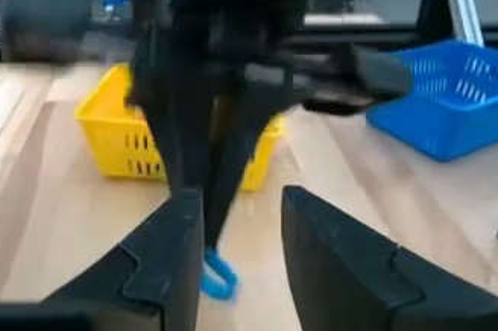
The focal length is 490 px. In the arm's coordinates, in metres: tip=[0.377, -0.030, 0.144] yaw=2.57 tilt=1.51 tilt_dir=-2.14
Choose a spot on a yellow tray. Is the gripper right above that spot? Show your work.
Yellow tray: pixel (113, 122)
Where the gripper would land: below the image
Error right in the image ≈ -0.075 m
Error up in the image ≈ 0.229 m
Image right, in the arm's axes = (cos(yaw), sin(yaw)) = (cos(2.57), sin(2.57)) = (-0.841, 0.541)
Image up, in the arm's axes = (-sin(yaw), cos(yaw)) = (-0.541, -0.841)
Move = error right × image right + error up × image up = -0.075 × (-0.841, 0.541) + 0.229 × (-0.541, -0.841) = (-0.061, -0.233) m
New position = tip + move = (0.377, -0.030) + (-0.061, -0.233) = (0.316, -0.263) m
Distance to move = √((-0.061)² + (-0.233)²) = 0.241 m
Lined up (within 0.02 m)? 0.241 ≥ 0.02, so no
